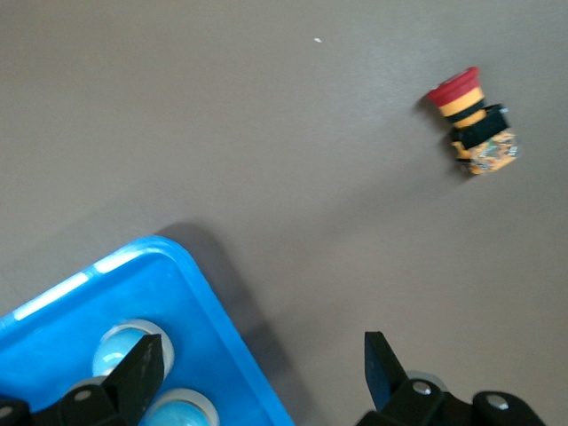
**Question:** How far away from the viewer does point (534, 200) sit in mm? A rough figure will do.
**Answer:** 288

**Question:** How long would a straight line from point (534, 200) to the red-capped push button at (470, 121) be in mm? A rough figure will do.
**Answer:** 96

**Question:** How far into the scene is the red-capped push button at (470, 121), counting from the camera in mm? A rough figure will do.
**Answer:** 258

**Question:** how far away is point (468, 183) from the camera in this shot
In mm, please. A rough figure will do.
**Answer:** 288

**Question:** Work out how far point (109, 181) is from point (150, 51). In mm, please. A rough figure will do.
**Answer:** 116

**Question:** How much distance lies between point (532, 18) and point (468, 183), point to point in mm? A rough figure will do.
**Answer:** 138

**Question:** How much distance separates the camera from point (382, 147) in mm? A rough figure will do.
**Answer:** 287

